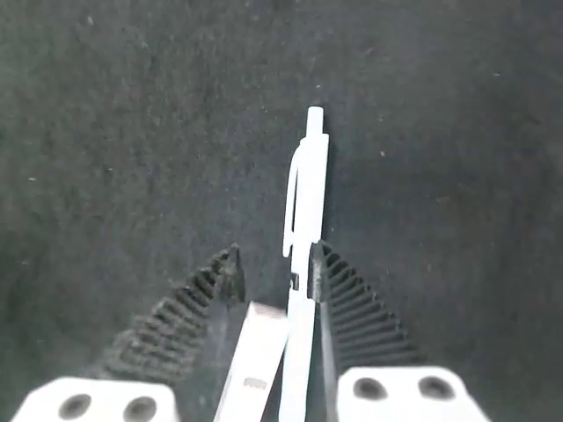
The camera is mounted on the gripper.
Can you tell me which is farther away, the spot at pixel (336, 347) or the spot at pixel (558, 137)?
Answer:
spot at pixel (558, 137)
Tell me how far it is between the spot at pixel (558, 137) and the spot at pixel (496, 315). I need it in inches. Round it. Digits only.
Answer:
3
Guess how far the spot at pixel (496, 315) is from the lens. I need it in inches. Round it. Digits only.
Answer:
7
